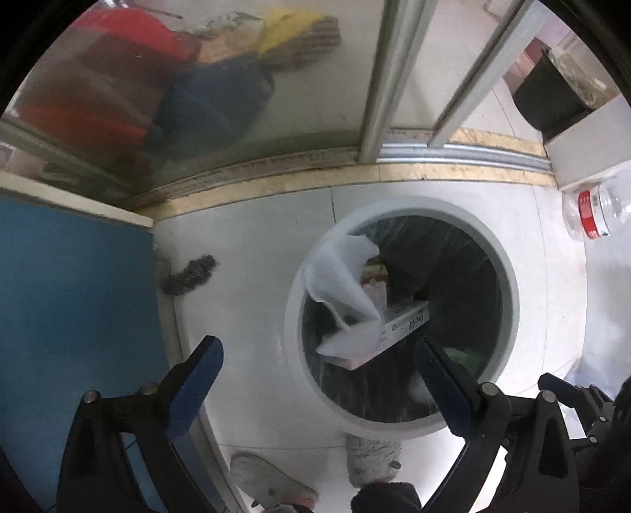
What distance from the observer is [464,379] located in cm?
7.1

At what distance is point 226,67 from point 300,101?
0.129 meters

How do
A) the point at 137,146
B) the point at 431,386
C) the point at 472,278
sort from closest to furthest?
the point at 431,386 → the point at 472,278 → the point at 137,146

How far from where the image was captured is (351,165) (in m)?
0.493

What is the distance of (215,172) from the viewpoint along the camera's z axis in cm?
47.3

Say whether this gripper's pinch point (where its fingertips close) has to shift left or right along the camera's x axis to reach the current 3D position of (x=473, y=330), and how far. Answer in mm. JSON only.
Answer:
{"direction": "right", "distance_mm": 194}

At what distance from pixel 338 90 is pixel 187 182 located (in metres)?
0.391

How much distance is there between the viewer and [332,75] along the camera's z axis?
24.9cm

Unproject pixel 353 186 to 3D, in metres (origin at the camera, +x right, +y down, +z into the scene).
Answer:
(0.078, -0.169, 0.493)

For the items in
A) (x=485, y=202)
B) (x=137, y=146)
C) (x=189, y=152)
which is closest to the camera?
(x=137, y=146)

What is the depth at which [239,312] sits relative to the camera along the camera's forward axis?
1.622 ft

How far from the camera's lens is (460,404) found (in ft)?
0.212

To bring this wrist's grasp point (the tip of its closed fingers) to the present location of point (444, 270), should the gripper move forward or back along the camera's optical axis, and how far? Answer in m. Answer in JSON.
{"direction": "forward", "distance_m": 0.179}

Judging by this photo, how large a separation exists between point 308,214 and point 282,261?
0.112 m

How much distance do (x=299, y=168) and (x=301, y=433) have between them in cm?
61.2

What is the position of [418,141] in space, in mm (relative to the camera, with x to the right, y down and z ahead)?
(227, -278, 456)

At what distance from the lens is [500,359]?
0.178m

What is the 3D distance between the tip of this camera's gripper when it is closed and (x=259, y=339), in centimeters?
40.0

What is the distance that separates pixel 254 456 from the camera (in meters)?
0.476

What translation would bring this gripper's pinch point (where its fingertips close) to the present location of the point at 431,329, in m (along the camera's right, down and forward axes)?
(0.179, 0.064, 0.209)

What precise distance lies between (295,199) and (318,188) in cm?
5.5

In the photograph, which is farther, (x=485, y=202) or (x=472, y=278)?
(x=485, y=202)

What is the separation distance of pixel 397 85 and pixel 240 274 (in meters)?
0.455

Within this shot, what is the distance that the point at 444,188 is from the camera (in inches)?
18.74

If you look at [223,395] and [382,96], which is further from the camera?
[223,395]

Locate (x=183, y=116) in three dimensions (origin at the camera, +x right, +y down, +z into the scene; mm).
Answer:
(-200, -226, 274)
